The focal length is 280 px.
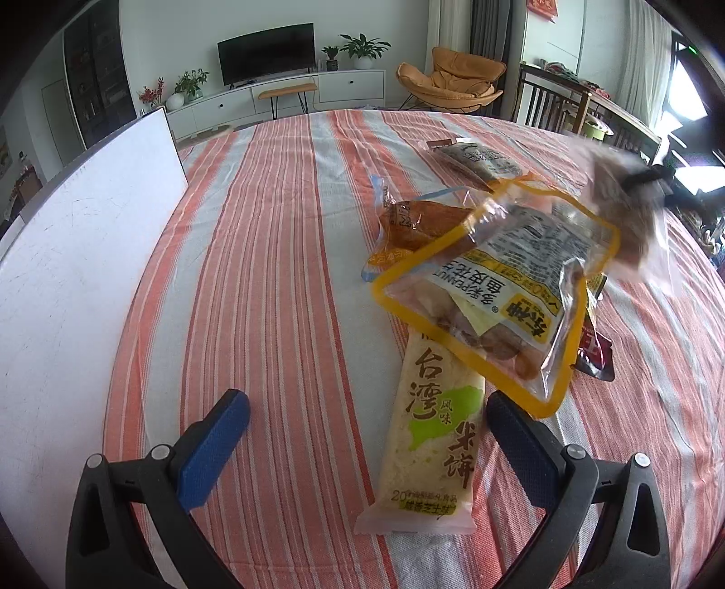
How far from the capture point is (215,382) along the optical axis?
0.117m

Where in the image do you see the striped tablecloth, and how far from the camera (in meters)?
(272, 272), 0.158 meters

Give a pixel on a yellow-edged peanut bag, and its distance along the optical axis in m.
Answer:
(499, 290), 0.102 m

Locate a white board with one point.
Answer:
(91, 272)

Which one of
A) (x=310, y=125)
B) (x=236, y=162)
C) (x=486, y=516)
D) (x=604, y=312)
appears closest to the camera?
(x=486, y=516)

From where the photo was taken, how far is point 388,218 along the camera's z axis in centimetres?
15.4

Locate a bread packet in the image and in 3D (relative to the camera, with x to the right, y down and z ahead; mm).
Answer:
(408, 227), at (24, -47, 152)

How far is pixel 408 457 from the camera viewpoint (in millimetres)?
85

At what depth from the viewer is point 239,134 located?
337 millimetres

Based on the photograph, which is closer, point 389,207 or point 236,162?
point 389,207

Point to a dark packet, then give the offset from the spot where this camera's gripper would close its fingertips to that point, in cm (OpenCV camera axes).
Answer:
(476, 161), offset (10.3, -17.3, 8.8)

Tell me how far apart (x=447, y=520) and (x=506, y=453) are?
33 millimetres

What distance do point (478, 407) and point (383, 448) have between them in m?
0.041

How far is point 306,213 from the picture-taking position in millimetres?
192

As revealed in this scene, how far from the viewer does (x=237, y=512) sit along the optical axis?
83mm

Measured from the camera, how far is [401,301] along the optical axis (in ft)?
0.384

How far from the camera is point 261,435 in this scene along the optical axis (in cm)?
10.4

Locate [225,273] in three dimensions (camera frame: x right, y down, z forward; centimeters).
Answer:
(-8.8, -2.3, 15.9)

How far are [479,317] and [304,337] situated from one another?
0.080 meters

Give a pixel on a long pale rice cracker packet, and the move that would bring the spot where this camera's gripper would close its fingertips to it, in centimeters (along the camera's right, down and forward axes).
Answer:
(431, 435), offset (2.3, 0.9, -4.1)

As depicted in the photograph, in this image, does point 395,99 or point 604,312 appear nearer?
point 604,312

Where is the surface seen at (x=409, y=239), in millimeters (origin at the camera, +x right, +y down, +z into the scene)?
(24, -39, 150)

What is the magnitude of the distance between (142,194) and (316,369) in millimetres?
200
